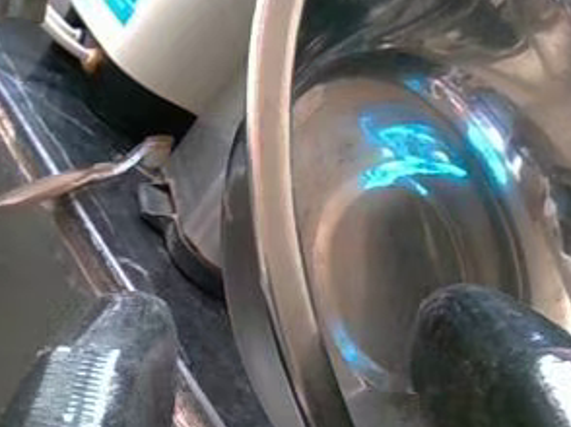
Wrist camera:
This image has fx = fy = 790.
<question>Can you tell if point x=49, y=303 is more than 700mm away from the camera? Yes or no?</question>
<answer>No.</answer>
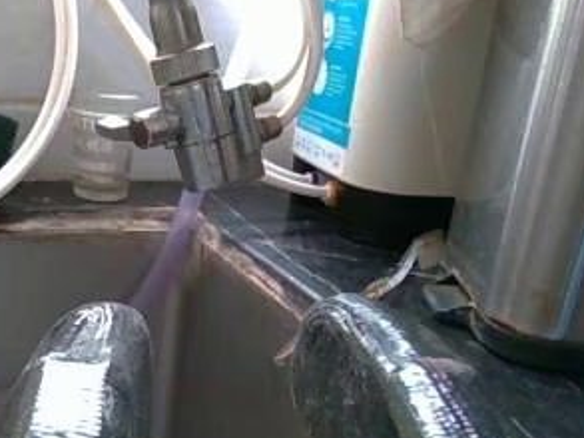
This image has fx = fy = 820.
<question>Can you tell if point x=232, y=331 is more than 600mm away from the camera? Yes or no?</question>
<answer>No.</answer>
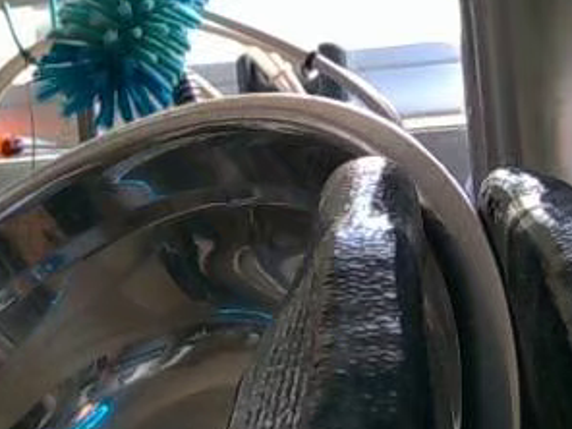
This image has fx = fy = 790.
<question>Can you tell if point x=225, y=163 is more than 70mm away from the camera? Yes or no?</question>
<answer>Yes.</answer>
